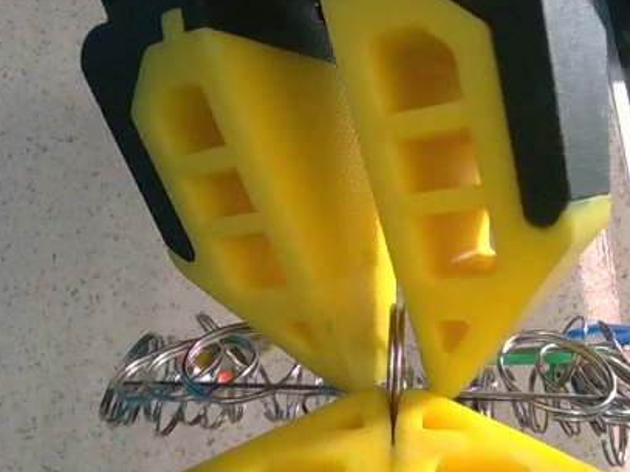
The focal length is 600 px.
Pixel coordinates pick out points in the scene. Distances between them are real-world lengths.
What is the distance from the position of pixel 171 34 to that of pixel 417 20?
0.120 ft

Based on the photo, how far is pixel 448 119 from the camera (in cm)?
7.1

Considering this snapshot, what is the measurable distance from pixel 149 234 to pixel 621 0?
345 millimetres

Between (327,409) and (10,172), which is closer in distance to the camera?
(327,409)

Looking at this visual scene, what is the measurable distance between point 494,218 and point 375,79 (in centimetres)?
2.3

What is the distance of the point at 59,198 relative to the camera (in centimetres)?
40.3

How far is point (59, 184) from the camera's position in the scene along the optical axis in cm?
40.6

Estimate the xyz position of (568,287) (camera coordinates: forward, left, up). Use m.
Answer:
(0.342, -0.149, -0.030)

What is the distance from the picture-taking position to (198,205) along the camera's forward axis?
9.5 cm

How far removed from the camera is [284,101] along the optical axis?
0.092 metres

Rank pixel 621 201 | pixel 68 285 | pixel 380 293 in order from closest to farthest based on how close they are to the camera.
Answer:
pixel 380 293
pixel 621 201
pixel 68 285

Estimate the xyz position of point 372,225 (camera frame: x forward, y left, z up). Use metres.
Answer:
(0.108, -0.010, 0.002)

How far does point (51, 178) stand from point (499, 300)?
0.384 meters

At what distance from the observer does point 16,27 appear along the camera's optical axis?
0.444m

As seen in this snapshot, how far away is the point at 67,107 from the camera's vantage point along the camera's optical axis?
0.421 m

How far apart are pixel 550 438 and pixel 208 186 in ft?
0.969

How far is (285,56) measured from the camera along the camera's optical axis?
94 millimetres

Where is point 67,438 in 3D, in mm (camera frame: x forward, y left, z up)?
(362, 138, -114)

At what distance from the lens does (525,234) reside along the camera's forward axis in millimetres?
72

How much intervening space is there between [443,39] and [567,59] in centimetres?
1.5

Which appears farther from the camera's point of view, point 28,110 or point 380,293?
point 28,110

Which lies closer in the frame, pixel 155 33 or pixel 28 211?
pixel 155 33

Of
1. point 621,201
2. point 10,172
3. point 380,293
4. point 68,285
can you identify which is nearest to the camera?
point 380,293
